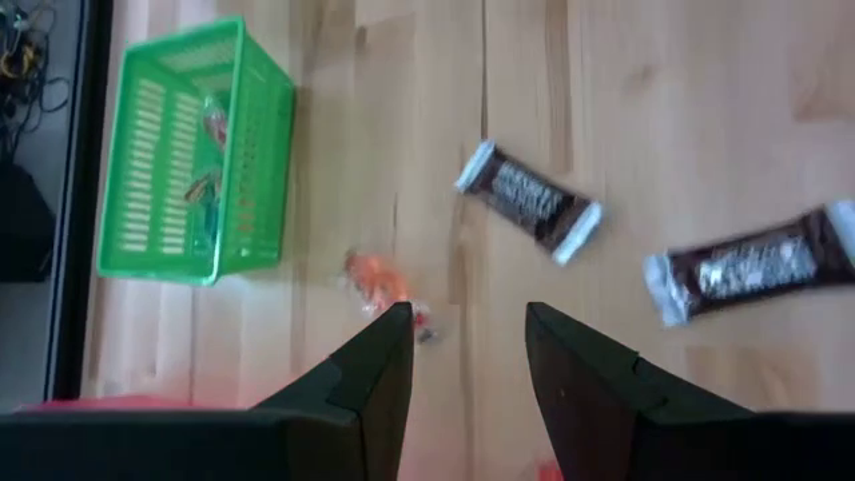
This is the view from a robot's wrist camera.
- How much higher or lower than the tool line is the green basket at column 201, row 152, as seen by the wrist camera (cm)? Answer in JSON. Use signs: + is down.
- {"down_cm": -1.1}
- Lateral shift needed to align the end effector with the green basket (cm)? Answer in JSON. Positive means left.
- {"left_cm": 18.0}
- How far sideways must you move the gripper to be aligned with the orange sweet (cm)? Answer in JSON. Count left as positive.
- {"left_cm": 4.2}
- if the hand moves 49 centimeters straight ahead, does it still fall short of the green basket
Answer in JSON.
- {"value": false}
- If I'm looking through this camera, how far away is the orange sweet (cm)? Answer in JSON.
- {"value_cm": 25.1}
